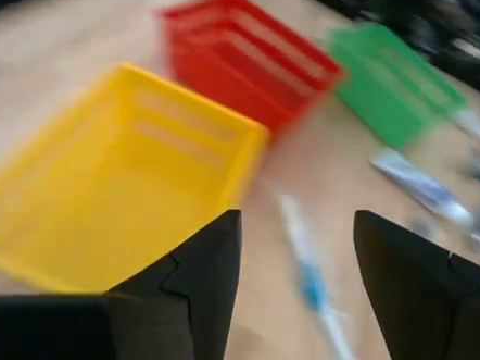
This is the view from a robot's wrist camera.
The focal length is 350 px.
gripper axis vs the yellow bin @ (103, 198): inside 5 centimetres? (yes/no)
No

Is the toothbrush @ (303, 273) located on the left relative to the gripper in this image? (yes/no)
No

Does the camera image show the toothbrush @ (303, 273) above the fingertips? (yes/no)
No

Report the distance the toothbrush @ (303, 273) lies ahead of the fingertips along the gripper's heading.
Around 12.1 centimetres

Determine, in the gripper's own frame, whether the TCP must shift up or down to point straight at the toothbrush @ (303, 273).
Down

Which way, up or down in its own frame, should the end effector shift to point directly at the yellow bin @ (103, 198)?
Down

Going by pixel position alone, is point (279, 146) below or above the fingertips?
Above

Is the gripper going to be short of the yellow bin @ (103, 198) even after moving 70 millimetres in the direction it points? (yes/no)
Yes

